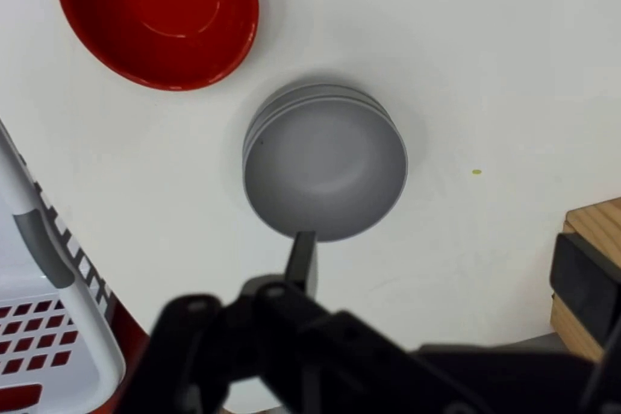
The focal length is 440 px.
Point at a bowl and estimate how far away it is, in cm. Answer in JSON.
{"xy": [166, 29], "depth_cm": 44.5}
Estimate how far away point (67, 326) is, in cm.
79.5
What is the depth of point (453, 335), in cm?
86.9
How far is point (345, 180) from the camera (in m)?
0.54
